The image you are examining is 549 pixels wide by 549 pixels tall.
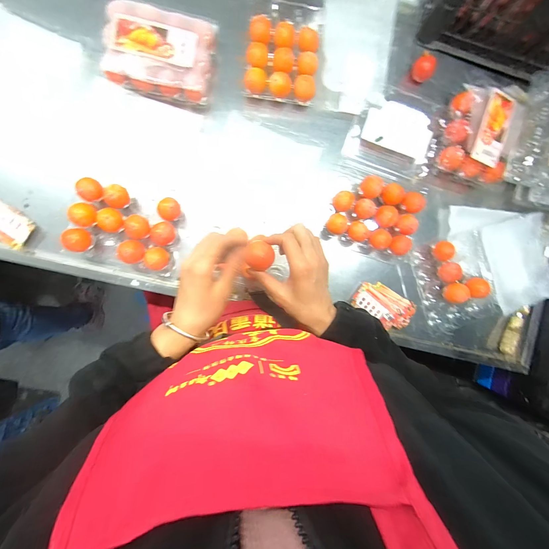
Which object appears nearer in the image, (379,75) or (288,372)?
(288,372)

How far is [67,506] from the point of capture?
158 mm

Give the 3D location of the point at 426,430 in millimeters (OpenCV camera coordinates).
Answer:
(109, 112, 190)

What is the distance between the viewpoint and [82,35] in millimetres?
492

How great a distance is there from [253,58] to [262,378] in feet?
1.849

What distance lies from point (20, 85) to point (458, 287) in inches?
35.79

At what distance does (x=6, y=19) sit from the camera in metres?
0.464

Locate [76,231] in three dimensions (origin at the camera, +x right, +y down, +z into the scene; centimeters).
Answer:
(-35.1, -7.6, 47.0)

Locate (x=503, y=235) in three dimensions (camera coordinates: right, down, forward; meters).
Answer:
(0.492, -0.084, 0.571)

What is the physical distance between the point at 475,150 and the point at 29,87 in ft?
2.718

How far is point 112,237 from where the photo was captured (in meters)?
0.511

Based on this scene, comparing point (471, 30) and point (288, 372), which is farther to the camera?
point (471, 30)

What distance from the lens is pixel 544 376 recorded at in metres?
0.581

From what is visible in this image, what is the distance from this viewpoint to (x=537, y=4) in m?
0.460

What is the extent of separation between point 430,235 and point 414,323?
0.199 meters

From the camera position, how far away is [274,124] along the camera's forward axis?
525 mm

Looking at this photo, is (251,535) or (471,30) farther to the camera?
(471,30)

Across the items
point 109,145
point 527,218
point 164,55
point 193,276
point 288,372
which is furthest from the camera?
point 527,218

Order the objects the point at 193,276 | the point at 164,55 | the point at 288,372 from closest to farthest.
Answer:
the point at 288,372
the point at 193,276
the point at 164,55

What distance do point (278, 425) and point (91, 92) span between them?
638mm

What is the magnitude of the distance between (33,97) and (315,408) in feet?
2.227

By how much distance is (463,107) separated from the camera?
1.717ft

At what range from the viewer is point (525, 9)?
1.544 ft
